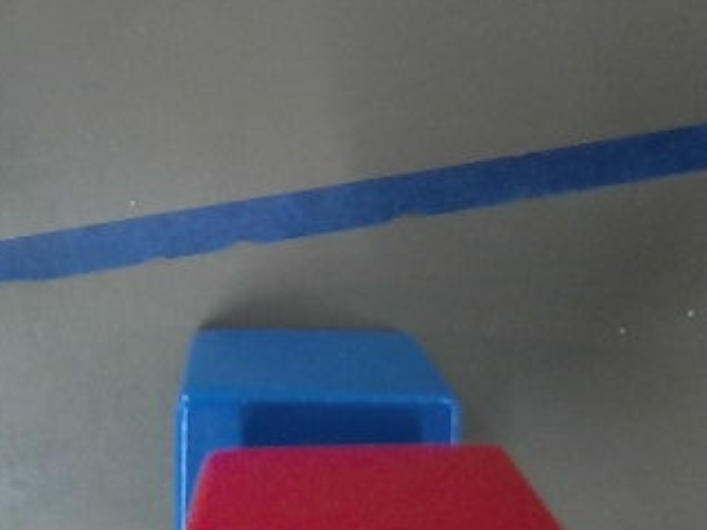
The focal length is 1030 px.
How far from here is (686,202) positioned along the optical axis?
227mm

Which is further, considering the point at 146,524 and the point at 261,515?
the point at 146,524

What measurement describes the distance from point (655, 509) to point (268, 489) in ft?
0.41

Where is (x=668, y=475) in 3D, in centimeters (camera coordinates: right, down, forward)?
(7.1, 4.8, 23.7)

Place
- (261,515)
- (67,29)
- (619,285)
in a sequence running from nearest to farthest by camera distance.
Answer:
(261,515) < (67,29) < (619,285)

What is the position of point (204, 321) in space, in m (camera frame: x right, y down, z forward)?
(-0.032, 0.012, 0.221)

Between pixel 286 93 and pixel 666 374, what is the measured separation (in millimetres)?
105

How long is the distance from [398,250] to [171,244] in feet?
0.16

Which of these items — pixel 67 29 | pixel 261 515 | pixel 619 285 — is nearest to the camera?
pixel 261 515

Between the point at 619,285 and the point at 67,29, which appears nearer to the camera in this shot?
the point at 67,29

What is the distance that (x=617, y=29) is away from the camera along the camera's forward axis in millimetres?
219

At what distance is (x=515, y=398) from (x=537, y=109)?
6.3 cm

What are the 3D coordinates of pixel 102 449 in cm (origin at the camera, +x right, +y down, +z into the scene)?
(-5.5, 4.1, 22.3)

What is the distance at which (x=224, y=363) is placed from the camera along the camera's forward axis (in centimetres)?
19.4

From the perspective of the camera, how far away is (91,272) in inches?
8.53

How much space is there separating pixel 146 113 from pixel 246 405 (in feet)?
0.23

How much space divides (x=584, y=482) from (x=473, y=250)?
60 millimetres

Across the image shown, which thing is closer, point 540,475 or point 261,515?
point 261,515

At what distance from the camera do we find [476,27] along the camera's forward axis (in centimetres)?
21.6

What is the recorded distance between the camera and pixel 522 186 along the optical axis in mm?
223

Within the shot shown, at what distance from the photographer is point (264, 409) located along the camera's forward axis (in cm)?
17.6

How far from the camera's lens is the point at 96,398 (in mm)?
221

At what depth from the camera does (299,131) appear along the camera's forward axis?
21.6 centimetres
